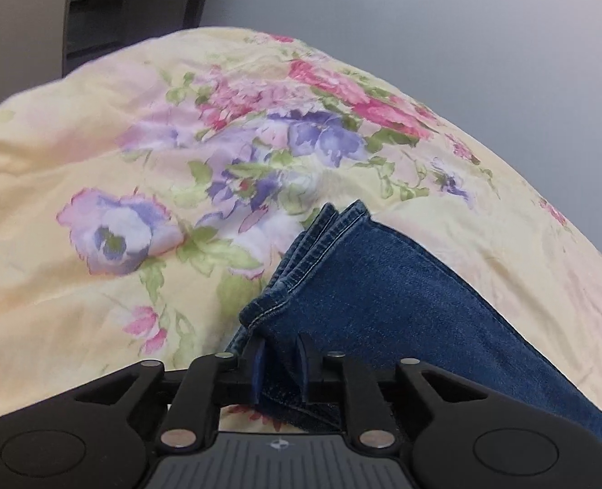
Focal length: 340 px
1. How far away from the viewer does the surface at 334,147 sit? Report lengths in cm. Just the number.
34.1
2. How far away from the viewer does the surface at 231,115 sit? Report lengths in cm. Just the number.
34.4
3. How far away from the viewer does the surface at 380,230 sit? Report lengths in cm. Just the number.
26.9
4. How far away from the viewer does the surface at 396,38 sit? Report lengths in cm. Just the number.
141.6
